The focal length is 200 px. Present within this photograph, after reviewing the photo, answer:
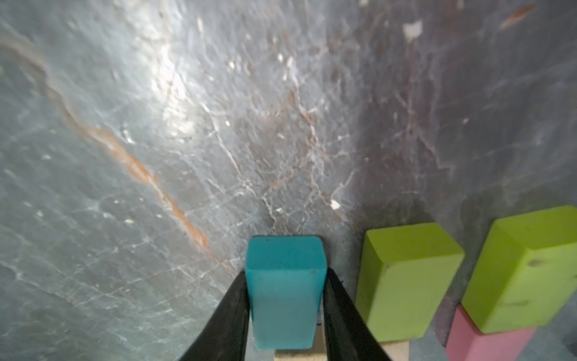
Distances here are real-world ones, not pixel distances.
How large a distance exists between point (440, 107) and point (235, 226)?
0.079 metres

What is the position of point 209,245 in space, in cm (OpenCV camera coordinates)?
(-3.1, 2.8, 8.5)

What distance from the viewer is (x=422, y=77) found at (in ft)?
0.183

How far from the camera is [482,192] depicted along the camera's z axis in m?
0.076

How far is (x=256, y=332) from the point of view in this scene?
9.2 cm

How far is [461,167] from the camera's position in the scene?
70 millimetres

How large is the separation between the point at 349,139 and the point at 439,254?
0.163 ft

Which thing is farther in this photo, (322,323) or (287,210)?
(322,323)

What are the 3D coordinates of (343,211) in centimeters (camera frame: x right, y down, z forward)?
(2.3, 1.3, 7.8)

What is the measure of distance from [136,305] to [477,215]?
0.164 metres

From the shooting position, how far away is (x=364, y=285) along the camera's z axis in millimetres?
87

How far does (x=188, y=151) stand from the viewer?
0.210 feet

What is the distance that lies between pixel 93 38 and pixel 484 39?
3.86 inches

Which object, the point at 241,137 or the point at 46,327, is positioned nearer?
the point at 241,137

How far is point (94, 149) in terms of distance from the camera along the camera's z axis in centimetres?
6.3

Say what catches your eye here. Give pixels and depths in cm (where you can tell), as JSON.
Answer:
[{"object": "teal block", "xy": [283, 300], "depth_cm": 8.2}, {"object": "green block", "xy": [405, 282], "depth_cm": 7.5}, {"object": "pink block", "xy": [487, 339], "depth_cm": 10.4}, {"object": "tan block", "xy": [296, 353]}, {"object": "table", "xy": [156, 156], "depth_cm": 6.4}]

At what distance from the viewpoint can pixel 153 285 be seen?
0.319 feet

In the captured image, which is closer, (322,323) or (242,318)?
(242,318)
